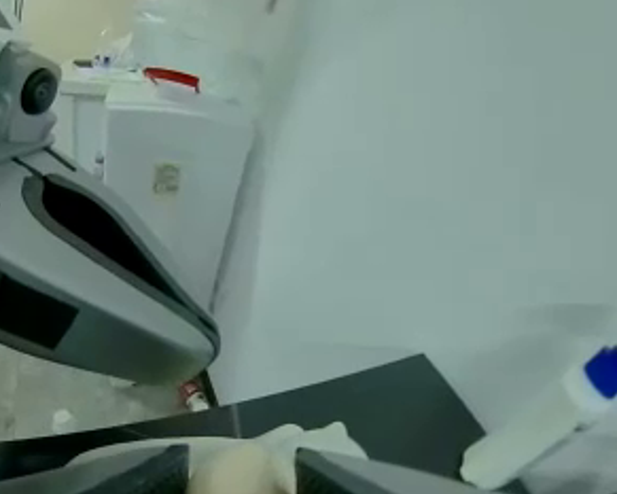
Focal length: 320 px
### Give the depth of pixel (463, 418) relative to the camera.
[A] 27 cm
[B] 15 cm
A

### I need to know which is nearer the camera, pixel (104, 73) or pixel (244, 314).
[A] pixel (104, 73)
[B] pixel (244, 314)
B

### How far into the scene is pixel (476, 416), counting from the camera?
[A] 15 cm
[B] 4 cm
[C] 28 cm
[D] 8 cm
C

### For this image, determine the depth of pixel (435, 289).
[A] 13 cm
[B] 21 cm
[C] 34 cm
C

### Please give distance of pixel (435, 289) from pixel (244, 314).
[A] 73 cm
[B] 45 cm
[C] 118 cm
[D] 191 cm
B

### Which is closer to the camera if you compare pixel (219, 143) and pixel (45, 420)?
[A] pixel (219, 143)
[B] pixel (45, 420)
A

